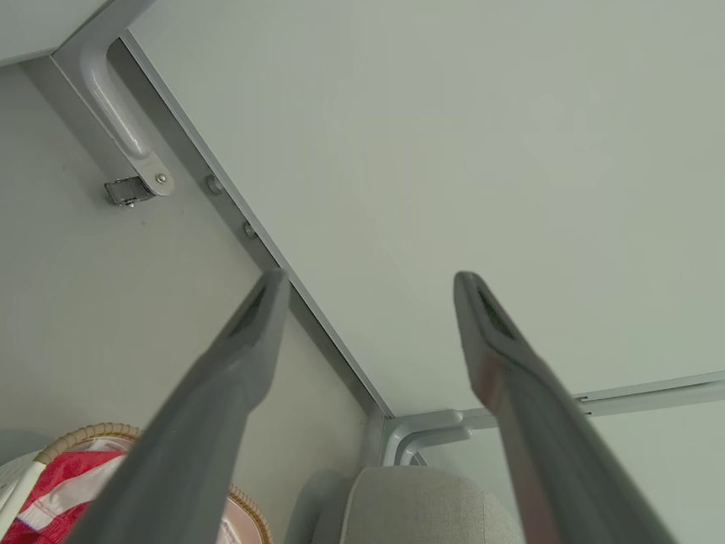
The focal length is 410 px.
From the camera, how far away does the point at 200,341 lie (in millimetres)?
631

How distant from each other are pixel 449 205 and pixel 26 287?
549 millimetres

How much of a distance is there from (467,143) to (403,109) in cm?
10.0

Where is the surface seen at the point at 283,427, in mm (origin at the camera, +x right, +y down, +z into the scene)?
(-143, 282, 748)

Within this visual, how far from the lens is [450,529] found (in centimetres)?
58.2

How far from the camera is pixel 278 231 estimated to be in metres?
0.712

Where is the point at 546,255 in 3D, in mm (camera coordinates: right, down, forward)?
(289, -26, 646)

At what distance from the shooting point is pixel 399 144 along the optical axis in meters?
0.579

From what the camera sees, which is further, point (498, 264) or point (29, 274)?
point (498, 264)

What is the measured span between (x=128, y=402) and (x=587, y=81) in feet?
2.255

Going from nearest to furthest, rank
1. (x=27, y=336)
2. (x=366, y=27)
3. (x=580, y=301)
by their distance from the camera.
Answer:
(x=27, y=336), (x=366, y=27), (x=580, y=301)

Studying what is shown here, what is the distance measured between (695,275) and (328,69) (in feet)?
2.043

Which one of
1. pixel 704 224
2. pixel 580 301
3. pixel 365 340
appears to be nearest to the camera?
pixel 704 224

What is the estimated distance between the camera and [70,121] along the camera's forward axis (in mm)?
526

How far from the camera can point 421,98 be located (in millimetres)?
535

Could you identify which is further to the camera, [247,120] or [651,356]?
[651,356]

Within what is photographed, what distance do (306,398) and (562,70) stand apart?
700mm

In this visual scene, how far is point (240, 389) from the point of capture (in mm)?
79

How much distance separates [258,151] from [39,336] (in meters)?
0.375

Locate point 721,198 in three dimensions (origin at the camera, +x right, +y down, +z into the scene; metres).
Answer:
(0.482, -0.099, 0.536)

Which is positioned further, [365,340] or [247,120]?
[365,340]

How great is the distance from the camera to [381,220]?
661mm

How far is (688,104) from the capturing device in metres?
0.476
